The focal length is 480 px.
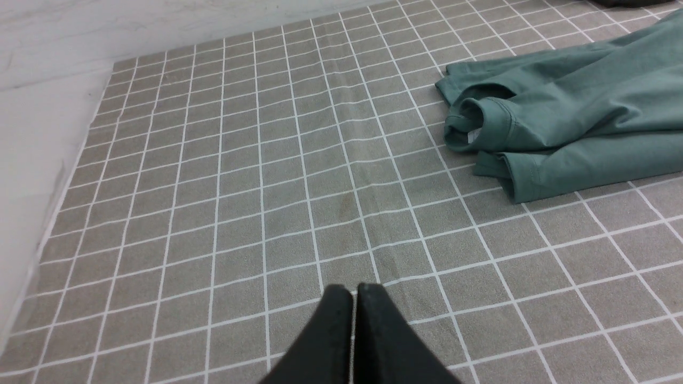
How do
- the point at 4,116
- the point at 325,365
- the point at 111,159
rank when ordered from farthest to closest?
1. the point at 4,116
2. the point at 111,159
3. the point at 325,365

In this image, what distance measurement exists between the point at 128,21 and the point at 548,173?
67.3cm

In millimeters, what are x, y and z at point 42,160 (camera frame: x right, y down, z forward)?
(-387, -49, 624)

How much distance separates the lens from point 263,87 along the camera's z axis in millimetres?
655

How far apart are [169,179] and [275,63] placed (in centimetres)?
25.3

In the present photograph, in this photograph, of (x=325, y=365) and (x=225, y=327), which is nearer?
(x=325, y=365)

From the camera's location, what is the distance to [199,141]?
1.928 feet

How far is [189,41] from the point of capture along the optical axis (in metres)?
0.80

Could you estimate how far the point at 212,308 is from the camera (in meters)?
0.41

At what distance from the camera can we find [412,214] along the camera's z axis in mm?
444

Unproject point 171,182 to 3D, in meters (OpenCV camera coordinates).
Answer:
(-0.192, -0.017, 0.538)

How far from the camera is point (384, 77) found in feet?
2.03

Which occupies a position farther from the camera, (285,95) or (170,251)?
(285,95)

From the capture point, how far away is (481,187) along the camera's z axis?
453 mm

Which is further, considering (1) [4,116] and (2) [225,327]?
(1) [4,116]

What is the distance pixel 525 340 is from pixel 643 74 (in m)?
0.31

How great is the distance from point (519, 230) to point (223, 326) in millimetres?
259

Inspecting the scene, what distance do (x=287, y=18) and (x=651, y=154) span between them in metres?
0.57

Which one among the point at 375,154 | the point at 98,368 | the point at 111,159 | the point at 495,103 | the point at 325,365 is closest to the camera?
the point at 325,365

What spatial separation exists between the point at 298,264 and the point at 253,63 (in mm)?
397

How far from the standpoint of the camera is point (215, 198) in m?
0.51

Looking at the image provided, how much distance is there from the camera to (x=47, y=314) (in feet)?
1.42

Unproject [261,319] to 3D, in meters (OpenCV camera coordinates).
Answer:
(-0.067, 0.098, 0.389)
